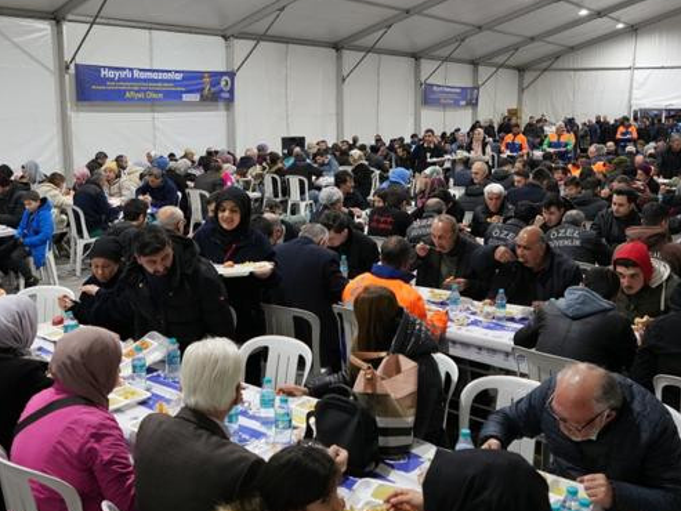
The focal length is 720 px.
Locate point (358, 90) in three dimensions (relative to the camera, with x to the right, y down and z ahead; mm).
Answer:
(501, -4647, 20461)

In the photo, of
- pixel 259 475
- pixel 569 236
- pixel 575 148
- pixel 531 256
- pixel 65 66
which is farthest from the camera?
pixel 575 148

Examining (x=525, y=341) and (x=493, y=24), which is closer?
(x=525, y=341)

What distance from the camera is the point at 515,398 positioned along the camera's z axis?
3457 millimetres

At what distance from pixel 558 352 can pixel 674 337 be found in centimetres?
56

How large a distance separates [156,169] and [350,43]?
34.4ft

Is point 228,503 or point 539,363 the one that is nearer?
point 228,503

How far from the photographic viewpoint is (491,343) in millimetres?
4470

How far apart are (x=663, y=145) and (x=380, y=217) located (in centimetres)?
936

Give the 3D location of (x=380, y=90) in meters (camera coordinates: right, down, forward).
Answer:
(1.18, -4.86, 21.41)

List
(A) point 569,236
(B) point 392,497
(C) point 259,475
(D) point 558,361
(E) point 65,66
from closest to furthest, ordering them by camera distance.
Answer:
(C) point 259,475 < (B) point 392,497 < (D) point 558,361 < (A) point 569,236 < (E) point 65,66

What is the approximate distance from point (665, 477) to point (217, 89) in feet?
47.1

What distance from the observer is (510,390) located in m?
3.49

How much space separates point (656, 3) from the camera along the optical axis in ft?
78.8

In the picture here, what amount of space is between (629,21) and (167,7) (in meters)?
18.6

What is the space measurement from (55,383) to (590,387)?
6.48 ft

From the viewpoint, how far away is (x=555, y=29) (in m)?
24.1

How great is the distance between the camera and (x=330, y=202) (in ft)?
24.6

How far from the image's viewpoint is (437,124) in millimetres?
24693

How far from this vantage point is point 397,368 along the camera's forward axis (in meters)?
3.00

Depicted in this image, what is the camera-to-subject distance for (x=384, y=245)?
186 inches

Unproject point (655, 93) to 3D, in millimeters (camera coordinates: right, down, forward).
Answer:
(11650, -6002, 27059)

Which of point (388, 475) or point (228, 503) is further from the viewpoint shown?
point (388, 475)
